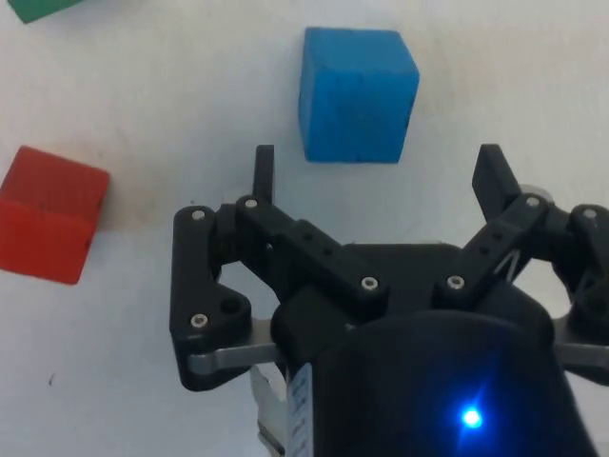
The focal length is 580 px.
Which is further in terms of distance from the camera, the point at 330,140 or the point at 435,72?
the point at 435,72

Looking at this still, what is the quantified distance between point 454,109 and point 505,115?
0.106 feet

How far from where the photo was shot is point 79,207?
30.7 cm

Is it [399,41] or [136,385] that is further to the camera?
[136,385]

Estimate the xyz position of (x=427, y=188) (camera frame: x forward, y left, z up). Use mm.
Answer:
(372, -78, 33)

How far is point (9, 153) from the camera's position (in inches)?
12.78

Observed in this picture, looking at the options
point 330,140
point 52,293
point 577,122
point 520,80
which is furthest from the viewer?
point 52,293

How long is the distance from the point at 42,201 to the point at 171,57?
0.325ft

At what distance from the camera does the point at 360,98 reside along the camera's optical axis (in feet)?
0.878

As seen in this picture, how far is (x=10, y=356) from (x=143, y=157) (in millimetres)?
209

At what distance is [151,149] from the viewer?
0.332 m

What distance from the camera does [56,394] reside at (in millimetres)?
470

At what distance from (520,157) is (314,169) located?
0.130 metres

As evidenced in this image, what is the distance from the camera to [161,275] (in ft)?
1.305

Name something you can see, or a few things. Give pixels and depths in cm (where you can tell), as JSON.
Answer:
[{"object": "green cube", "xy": [37, 7]}, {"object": "blue cube", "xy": [355, 92], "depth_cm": 26.6}, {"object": "red cube", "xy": [49, 215], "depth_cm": 29.6}]

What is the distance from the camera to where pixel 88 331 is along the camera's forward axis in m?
0.426

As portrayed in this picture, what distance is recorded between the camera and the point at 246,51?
0.301 metres

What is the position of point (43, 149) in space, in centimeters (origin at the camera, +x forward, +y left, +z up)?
(32.5, 14.7, 4.9)
